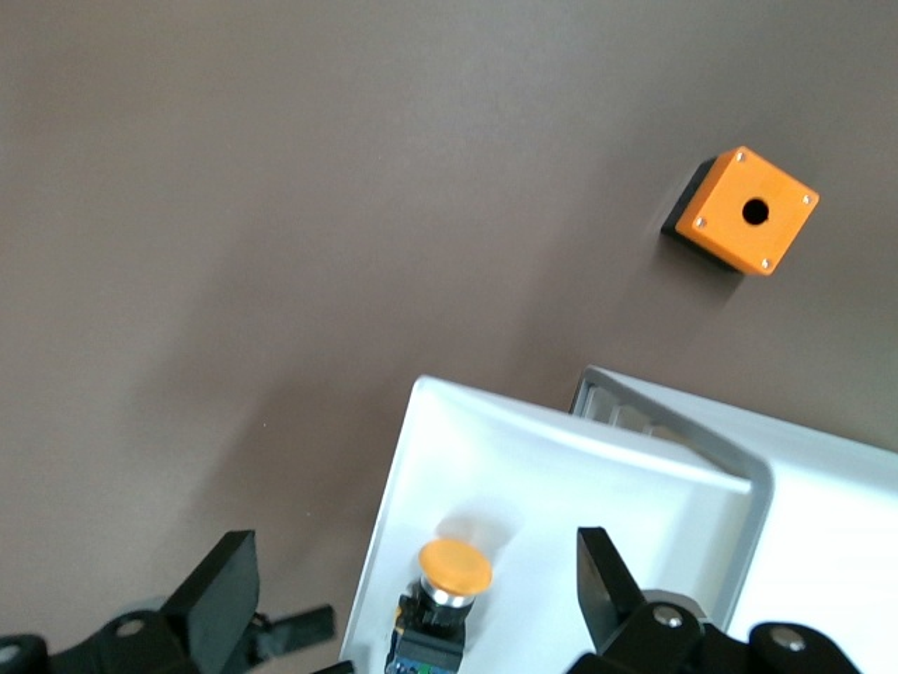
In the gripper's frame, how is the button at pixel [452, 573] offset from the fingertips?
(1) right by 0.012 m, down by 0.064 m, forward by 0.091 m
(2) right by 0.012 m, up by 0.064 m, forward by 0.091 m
1
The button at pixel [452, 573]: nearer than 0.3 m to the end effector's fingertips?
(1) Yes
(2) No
1
